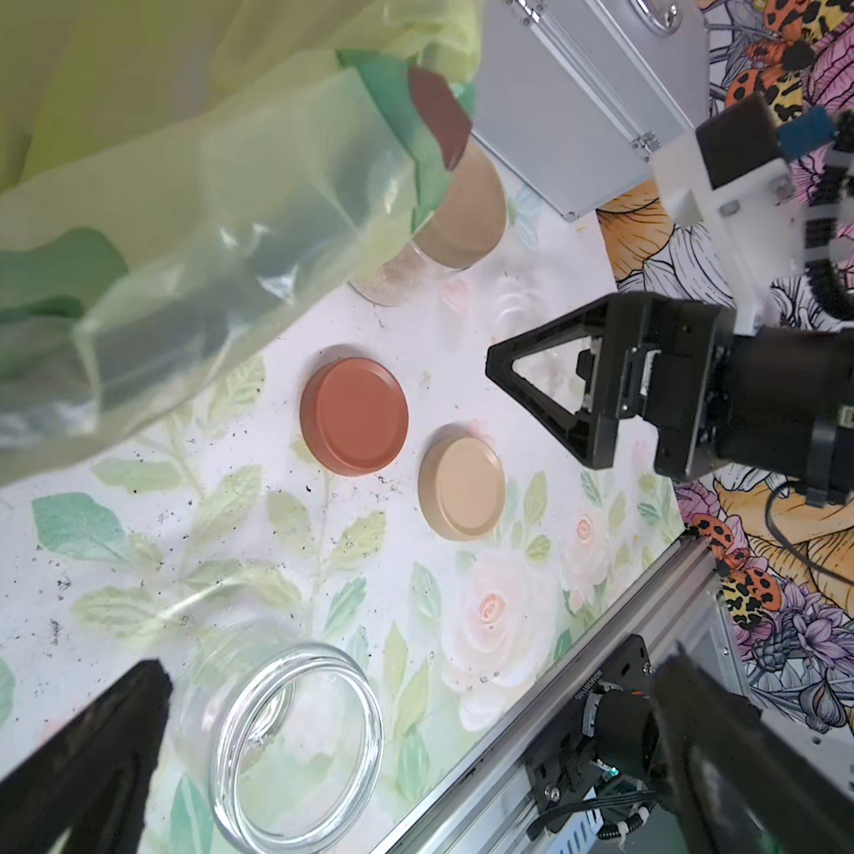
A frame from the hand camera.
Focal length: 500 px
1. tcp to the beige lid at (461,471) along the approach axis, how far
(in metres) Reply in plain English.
Only counting the approach direction, the beige lid at (461,471) is forward of the fingertip plane by 0.286 m.
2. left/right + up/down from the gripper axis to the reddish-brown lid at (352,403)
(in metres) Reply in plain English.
The sideways and vertical offset from the gripper's axis to the reddish-brown lid at (352,403) is 0.048 m to the left and 0.075 m down.
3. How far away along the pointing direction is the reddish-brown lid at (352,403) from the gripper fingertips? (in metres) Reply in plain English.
The remaining forward travel before the fingers are even with the reddish-brown lid at (352,403) is 0.265 m.
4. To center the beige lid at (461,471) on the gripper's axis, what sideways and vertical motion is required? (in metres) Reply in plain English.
The in-plane displacement from the gripper axis to the beige lid at (461,471) amounts to 0.035 m to the right and 0.144 m down.
